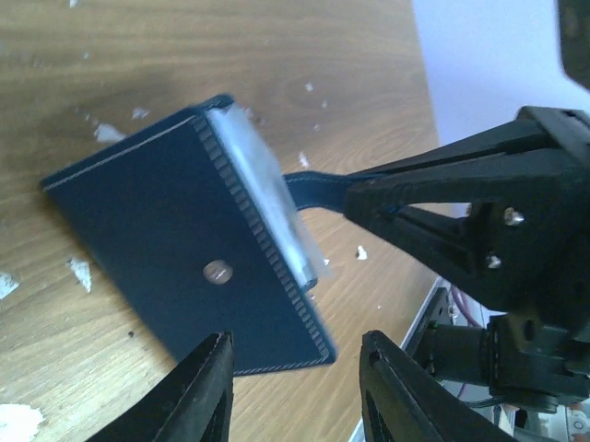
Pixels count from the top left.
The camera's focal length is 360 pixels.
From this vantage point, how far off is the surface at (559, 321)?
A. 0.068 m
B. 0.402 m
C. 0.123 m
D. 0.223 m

C. 0.123 m

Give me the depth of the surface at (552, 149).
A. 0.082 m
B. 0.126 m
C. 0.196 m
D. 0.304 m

B. 0.126 m

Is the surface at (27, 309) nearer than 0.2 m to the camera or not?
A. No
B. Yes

B. Yes

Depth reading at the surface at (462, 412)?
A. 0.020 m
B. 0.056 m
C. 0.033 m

B. 0.056 m

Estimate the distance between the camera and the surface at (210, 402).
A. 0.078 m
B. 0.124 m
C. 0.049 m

A. 0.078 m

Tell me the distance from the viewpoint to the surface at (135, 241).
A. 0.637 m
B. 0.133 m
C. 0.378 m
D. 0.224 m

B. 0.133 m

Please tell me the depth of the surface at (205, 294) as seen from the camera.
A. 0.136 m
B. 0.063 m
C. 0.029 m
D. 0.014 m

A. 0.136 m

